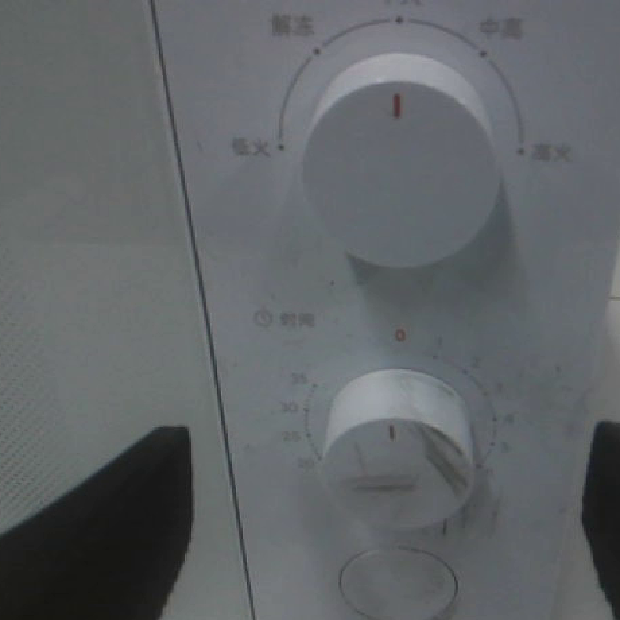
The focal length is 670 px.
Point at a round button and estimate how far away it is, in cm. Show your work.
Location: (399, 162)
Edges: (377, 57), (418, 264)
Apparent size = sqrt((418 - 377)**2 + (264 - 57)**2) = 211 px
Physical size ~ 3.9 cm
Depth = focal length * physical size / apparent size = 670 * 3.9 / 211 = 12.4 cm
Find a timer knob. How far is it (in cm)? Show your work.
Location: (396, 465)
Edges: (398, 369), (398, 529)
Apparent size = 529 - 369 = 160 px
Physical size ~ 4.0 cm
Depth = focal length * physical size / apparent size = 670 * 4.0 / 160 = 16.8 cm
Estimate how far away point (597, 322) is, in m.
0.154
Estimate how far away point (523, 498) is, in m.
0.184
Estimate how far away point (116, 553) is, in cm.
8.9
